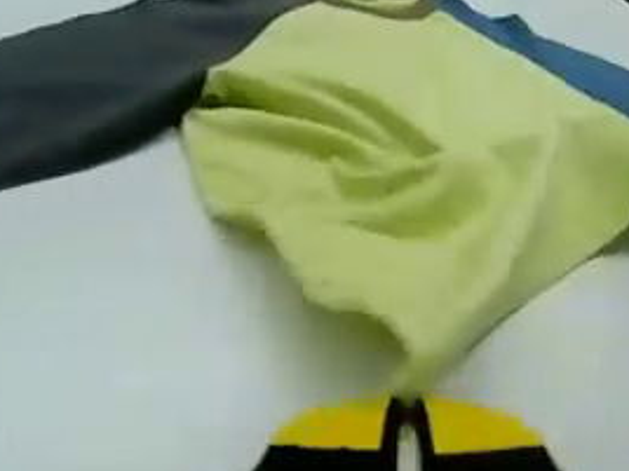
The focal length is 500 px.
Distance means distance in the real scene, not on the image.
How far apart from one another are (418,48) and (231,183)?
0.20 metres

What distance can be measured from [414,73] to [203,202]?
0.18 meters

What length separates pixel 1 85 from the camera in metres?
0.22

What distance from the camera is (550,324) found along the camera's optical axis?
0.21m

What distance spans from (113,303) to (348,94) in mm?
161

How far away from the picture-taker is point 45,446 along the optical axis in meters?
0.13

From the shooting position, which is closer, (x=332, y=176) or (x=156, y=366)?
(x=156, y=366)

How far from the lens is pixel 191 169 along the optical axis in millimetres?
223

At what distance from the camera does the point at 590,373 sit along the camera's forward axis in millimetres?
196

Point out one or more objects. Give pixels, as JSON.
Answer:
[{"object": "yellow-green shirt", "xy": [440, 144]}]

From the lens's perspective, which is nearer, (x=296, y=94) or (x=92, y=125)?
(x=92, y=125)

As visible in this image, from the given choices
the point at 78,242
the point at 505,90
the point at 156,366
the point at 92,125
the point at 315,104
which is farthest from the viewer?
the point at 505,90

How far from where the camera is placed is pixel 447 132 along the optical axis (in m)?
0.27

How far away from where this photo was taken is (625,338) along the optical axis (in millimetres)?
213

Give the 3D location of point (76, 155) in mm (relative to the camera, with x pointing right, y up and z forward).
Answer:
(-113, 34, 210)

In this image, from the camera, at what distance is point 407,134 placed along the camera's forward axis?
0.817ft

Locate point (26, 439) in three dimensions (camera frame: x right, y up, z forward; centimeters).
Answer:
(-9.7, -6.8, 13.3)

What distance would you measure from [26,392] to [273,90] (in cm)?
18.3
